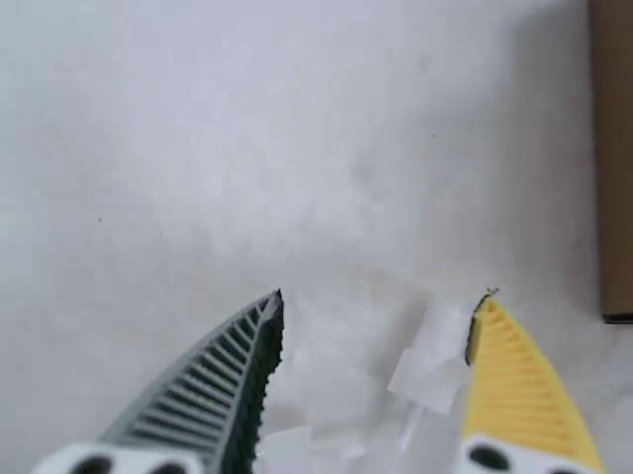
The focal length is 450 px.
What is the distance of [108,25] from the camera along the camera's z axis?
0.233m

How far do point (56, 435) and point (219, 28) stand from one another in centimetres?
19.9

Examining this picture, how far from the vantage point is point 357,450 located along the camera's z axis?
0.168 m

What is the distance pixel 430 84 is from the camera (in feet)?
0.680

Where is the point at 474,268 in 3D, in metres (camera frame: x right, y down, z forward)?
(0.064, 0.012, 0.183)

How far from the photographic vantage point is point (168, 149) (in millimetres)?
209

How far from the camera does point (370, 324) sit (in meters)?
0.180

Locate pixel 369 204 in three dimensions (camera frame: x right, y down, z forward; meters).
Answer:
(0.022, -0.015, 0.194)

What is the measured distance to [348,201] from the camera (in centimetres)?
19.5

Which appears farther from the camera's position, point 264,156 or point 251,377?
point 264,156

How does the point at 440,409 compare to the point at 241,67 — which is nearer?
the point at 440,409

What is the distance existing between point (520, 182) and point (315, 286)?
98mm

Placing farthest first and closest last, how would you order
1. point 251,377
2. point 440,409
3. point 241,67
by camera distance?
point 241,67, point 440,409, point 251,377

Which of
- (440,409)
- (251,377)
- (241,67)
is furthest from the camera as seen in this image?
(241,67)

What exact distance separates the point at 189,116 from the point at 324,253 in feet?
0.309

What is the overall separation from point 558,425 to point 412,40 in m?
0.183

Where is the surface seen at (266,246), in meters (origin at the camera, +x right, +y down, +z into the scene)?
(-0.022, 0.003, 0.192)

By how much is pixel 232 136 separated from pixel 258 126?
0.042 ft

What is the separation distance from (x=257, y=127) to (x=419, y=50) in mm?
85

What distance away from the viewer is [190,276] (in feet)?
0.629

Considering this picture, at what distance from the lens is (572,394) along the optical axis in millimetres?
168

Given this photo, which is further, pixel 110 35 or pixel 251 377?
pixel 110 35

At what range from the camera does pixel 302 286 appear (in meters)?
0.187
